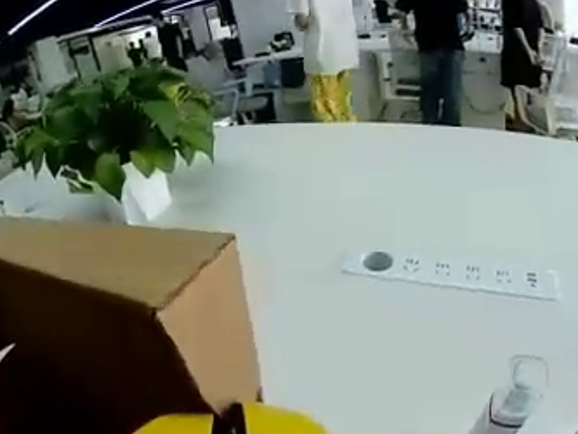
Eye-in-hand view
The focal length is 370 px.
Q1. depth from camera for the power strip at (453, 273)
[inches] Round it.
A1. Depth: 17 inches.

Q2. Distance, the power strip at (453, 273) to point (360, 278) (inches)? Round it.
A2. Around 5 inches.

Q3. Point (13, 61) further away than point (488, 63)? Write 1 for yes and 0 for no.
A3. 1

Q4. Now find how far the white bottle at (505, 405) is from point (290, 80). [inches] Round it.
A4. About 183 inches apart.

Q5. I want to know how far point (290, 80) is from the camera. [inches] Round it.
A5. 175 inches from the camera.

